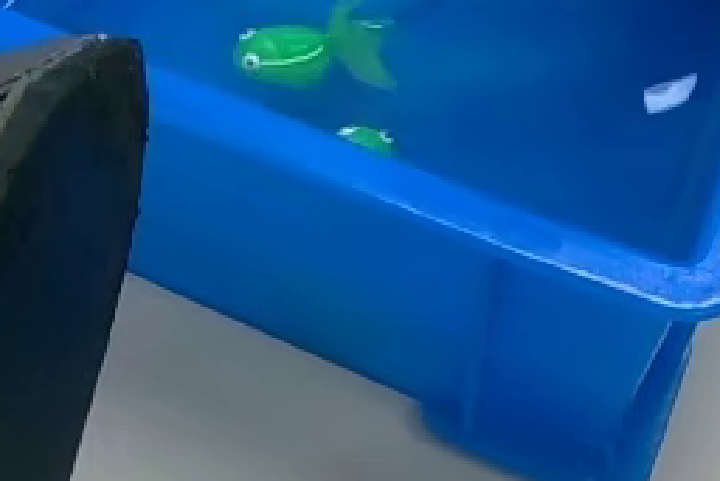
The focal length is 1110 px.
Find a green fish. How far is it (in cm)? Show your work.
Position in the image: (282, 54)
Edge pixels: (237, 40), (381, 40)
Span in the image = 381 - 237 = 144 px
Actual span: about 3.6 cm
Depth = focal length * actual span / span in the image = 1110 * 3.6 / 144 = 27.8 cm
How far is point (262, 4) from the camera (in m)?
0.29
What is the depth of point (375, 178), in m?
0.18
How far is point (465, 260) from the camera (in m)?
0.19
